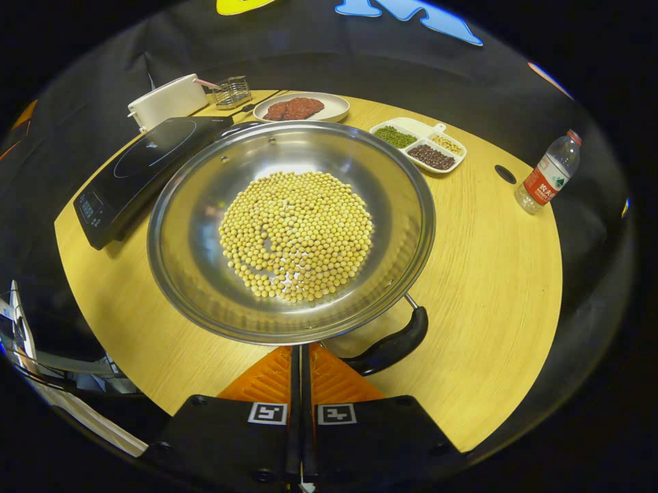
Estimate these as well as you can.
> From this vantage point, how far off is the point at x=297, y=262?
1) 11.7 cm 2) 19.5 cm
2)
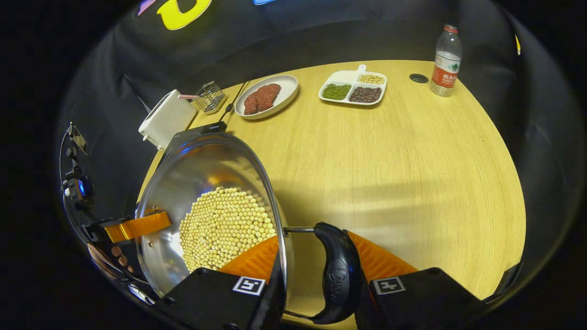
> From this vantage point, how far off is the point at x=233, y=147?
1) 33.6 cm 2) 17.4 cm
2)
